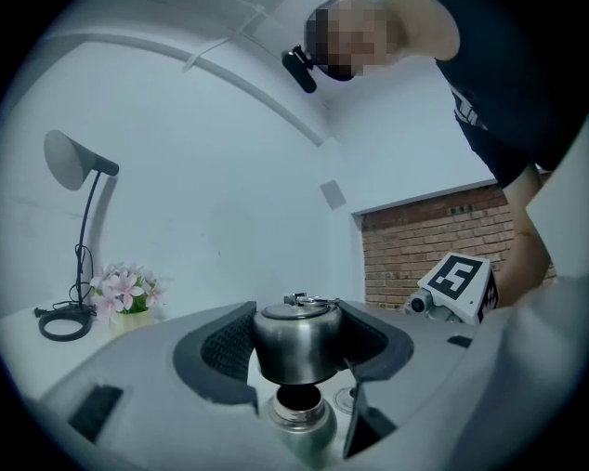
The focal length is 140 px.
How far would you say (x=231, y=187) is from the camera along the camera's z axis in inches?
23.26

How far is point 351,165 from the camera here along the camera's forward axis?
3.664ft

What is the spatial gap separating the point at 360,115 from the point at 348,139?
1.082 feet

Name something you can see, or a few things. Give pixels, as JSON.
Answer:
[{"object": "lid", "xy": [295, 311]}]

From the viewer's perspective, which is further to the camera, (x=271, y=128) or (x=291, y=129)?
(x=291, y=129)

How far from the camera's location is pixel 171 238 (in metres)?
0.400

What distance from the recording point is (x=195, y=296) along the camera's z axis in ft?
1.401

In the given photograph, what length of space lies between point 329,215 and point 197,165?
961 mm

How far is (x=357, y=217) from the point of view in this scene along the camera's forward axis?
3.727 feet

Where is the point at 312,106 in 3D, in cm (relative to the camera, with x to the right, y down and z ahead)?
(19.5, -141.2, 119.9)

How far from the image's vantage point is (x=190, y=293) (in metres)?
0.419

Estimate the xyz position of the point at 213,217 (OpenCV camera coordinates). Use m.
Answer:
(-0.329, -0.072, 0.519)

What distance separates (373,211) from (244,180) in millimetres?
953

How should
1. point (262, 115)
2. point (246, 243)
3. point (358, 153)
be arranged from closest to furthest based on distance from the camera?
point (246, 243), point (262, 115), point (358, 153)

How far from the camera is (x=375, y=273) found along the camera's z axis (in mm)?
1017

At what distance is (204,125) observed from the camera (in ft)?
1.661

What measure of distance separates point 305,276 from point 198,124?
3.282ft

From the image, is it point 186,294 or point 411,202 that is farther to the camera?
point 411,202
